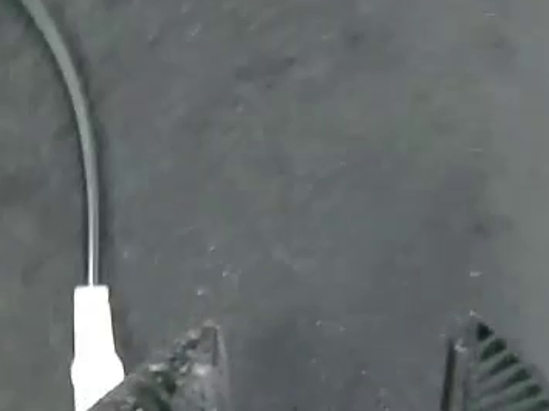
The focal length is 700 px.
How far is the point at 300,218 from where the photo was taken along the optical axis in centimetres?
18.3

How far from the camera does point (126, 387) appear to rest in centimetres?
10.7

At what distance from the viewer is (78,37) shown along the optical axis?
6.29 inches

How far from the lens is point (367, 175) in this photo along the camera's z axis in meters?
0.189

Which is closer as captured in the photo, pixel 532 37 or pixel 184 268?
pixel 184 268

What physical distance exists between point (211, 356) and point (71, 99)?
7.4 cm

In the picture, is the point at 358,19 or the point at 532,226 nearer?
the point at 358,19

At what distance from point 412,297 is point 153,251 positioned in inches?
2.97

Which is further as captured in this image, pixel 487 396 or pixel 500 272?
pixel 500 272

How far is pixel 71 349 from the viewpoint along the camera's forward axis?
0.538 feet

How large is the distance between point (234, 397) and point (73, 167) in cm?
7.1

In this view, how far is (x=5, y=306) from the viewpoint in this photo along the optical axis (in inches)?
6.21

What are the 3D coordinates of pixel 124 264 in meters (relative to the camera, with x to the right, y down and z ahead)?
(-0.036, 0.014, 0.167)

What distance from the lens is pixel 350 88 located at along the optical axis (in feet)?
0.607

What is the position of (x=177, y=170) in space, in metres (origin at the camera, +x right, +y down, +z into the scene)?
(-0.023, -0.008, 0.170)

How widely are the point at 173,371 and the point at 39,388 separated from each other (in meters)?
0.065

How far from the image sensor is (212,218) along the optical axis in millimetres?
174

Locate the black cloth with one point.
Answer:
(421, 79)
